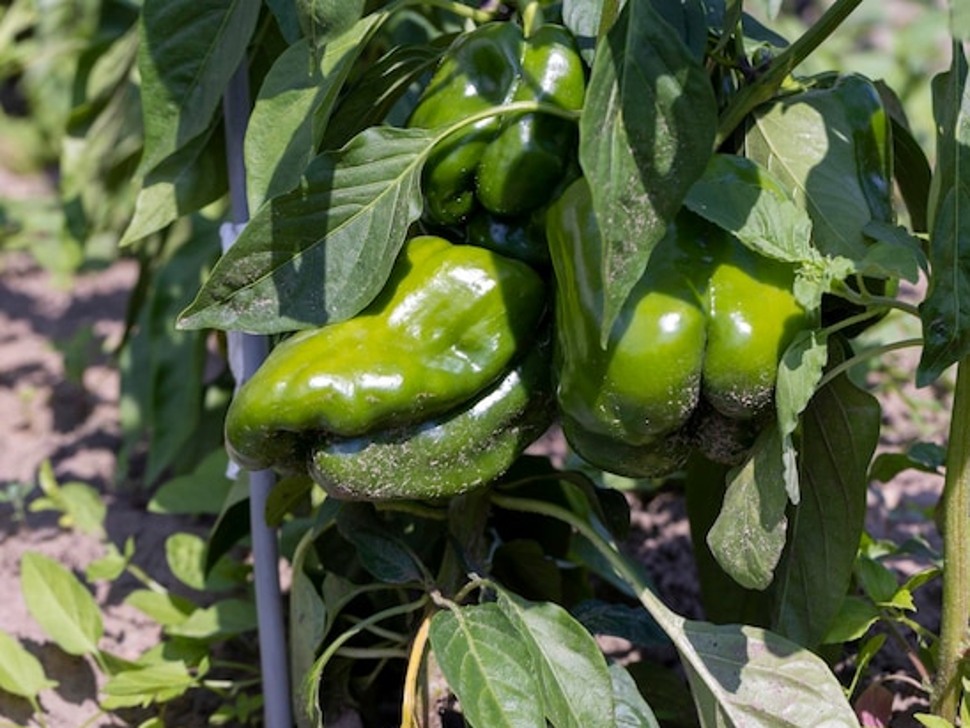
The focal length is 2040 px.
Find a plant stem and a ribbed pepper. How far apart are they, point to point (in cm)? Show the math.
Plant stem: pixel (956, 534), depth: about 66.9 cm
Ribbed pepper: pixel (392, 355), depth: about 67.1 cm
Gap across the image: about 19.4 cm
Depth gap = 67.1 - 66.9 = 0.2 cm
Total distance = sqrt(gap across the image^2 + depth gap^2) = sqrt(19.4^2 + 0.2^2) = 19.4 cm
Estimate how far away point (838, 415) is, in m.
0.679
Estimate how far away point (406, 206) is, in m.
0.658
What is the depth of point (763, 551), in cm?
63.4
